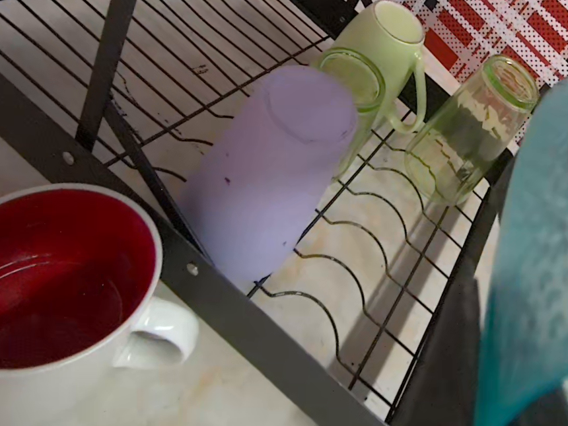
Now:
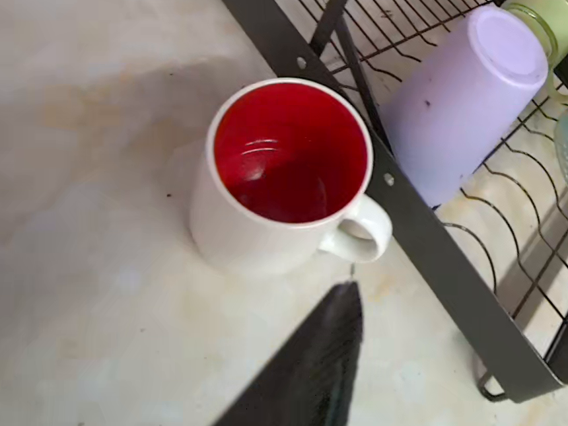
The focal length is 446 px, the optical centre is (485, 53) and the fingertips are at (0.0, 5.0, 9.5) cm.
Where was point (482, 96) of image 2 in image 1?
[288, 166]
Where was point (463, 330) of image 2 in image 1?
[301, 407]
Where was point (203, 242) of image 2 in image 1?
out of view
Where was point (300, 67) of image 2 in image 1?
[67, 163]
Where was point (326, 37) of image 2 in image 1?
[94, 127]
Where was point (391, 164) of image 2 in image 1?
[191, 253]
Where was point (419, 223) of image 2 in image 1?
[232, 310]
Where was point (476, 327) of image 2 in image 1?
[312, 404]
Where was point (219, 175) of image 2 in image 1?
out of view
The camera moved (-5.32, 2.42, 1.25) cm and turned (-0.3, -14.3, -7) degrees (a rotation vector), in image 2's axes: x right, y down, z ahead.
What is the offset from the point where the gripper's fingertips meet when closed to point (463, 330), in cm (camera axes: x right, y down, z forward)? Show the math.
Same point in image 1: (301, 407)
Lens distortion: small
Corrected for the turn = (301, 407) rotated by (0.3, 14.3, 7) degrees = (384, 360)
Disparity in x = 384 − 463 = -79 px
Pixels from centre = 384 − 485 = -101 px
Depth = (focal length × move right − pixels from centre × move ahead) / disparity = (446 × (-5.32) − (-101) × 1.25) / (-79) = (-2372.72 − (-126.25)) / (-79) = -2246.47 / (-79) = 28.4 cm
Right of the camera ≈ -1.4 cm
Down from the camera ≈ 16.6 cm
Offset = (right, down, depth) − fingertips = (-1.4, 16.6, 28.4) − (0.0, 5.0, 9.5) = (-1.4, 11.6, 18.9) cm
Between the fingers? no
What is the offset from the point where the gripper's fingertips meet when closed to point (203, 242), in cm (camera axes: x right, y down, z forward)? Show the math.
Same point in image 1: out of view, so can't triangulate
Depth ≈ 24.8 cm
Right of the camera ≈ -15.8 cm
Down from the camera ≈ 9.9 cm
Offset = (right, down, depth) − fingertips = (-15.8, 9.9, 24.8) − (0.0, 5.0, 9.5) = (-15.8, 4.9, 15.3) cm
Between the fingers? no
